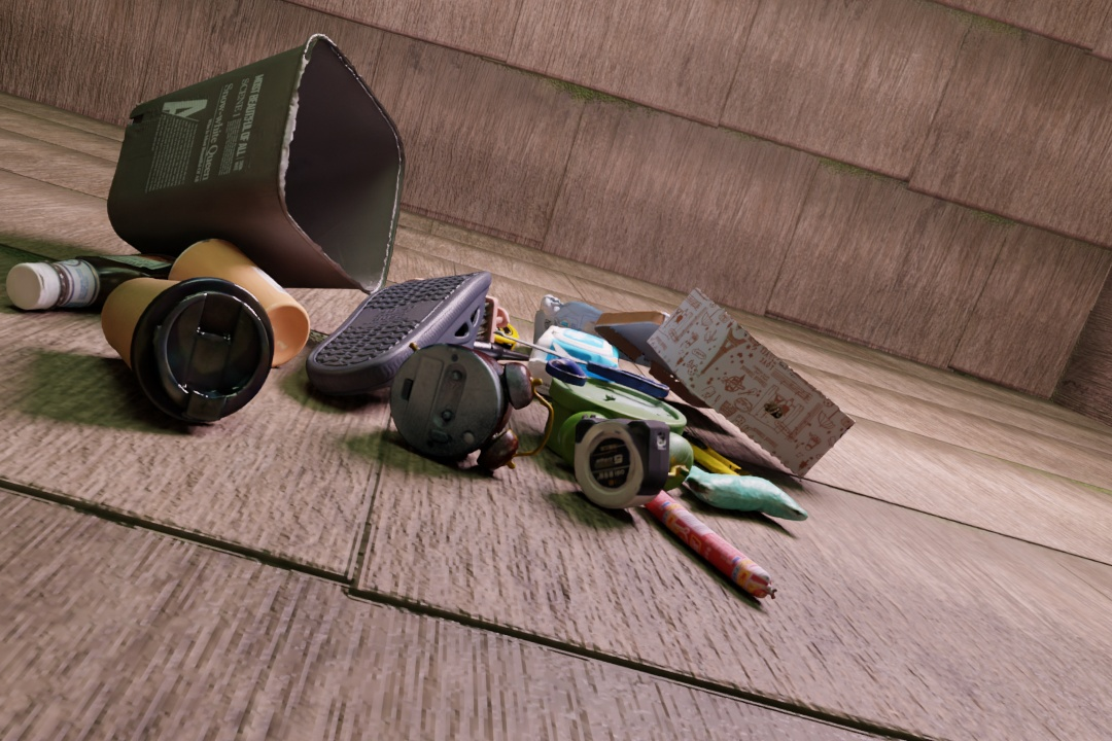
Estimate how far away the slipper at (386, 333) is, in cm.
83.6
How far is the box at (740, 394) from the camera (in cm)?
100.1
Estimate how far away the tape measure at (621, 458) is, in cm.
67.7
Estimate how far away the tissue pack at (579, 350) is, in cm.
100.0
